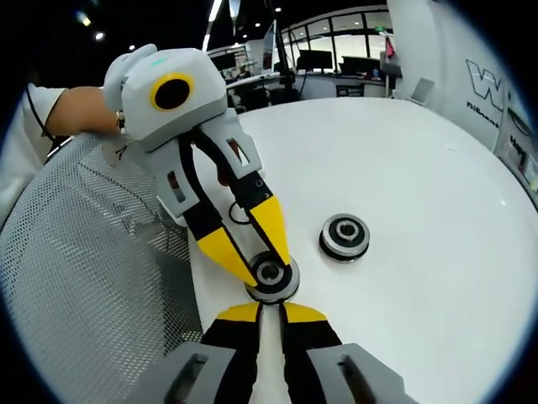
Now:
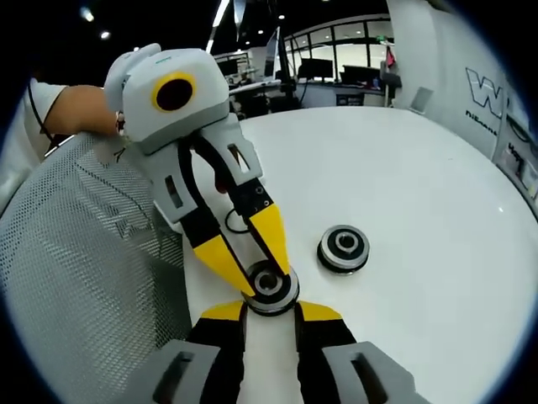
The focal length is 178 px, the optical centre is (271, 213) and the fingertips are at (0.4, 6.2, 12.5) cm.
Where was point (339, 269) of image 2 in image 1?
[341, 257]
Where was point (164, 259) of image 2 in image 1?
[171, 252]
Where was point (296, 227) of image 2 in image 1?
[297, 217]
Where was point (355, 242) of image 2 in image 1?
[355, 230]
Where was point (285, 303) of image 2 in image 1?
[286, 293]
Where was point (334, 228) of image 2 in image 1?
[335, 217]
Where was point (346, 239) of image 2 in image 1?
[347, 227]
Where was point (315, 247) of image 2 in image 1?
[317, 236]
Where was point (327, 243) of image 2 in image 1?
[328, 232]
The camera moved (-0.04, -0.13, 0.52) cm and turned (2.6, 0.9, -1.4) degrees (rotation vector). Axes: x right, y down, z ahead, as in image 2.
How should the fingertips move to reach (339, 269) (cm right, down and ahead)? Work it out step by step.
Match in image 1: (341, 257)
Lens distortion: small
Without the rotation = (341, 257) rotated by (-2.6, -0.9, 1.4) degrees = (337, 267)
Shift in x = 337 − 339 = -2 px, too small to triangulate
Depth by eye ≈ 13.1 cm
Right of the camera ≈ 5.4 cm
Down from the camera ≈ 4.5 cm
Offset = (right, down, depth) − fingertips = (5.4, 4.5, 13.1) − (0.4, 6.2, 12.5) = (5.0, -1.7, 0.6) cm
Would the fingertips close on that exact spot? no
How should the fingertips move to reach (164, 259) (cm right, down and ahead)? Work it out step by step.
Match in image 1: (171, 252)
Lens distortion: too large to triangulate
Depth by eye ≈ 16.7 cm
Right of the camera ≈ -11.8 cm
Down from the camera ≈ 5.0 cm
Offset = (right, down, depth) − fingertips = (-11.8, 5.0, 16.7) − (0.4, 6.2, 12.5) = (-12.2, -1.2, 4.2) cm
Would the fingertips close on that exact spot? no
